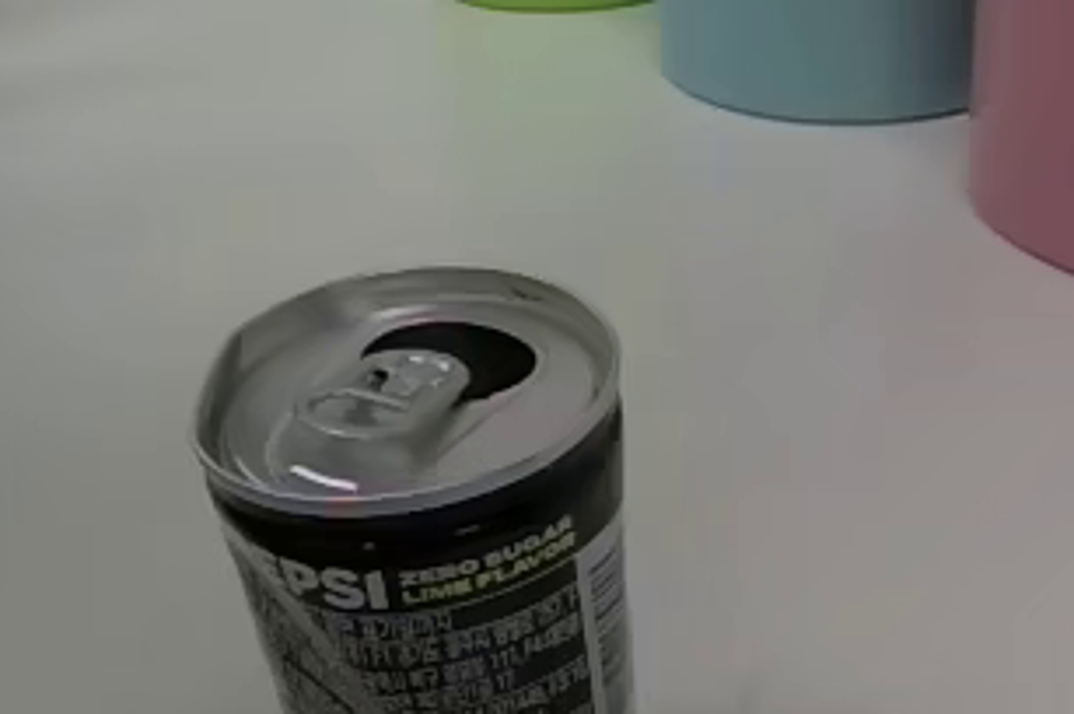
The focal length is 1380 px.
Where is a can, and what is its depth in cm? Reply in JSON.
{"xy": [428, 533], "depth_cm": 15.0}
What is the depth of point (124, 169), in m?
0.490
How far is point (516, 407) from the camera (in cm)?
16.2
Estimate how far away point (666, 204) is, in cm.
43.3
